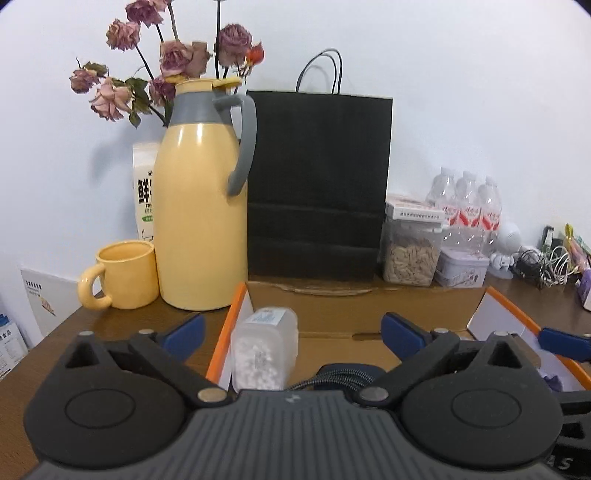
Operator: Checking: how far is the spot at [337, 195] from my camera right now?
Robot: 18.0 inches.
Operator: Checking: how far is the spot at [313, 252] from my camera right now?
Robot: 19.0 inches.
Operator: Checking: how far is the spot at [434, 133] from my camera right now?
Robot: 20.1 inches.
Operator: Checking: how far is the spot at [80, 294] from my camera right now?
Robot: 11.0 inches.
